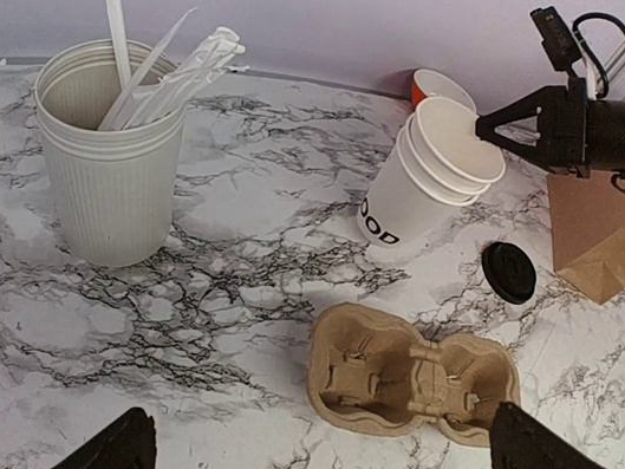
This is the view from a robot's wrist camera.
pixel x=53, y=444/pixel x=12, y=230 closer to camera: pixel x=53, y=444
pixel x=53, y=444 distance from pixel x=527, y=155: 42 cm
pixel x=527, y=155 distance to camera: 28 cm
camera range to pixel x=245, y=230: 38 cm
